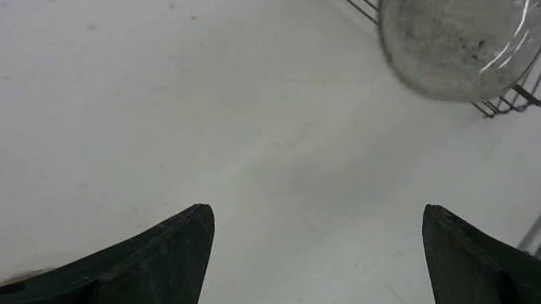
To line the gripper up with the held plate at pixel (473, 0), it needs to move ten centimetres right.
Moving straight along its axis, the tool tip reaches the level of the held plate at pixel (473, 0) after nineteen centimetres.
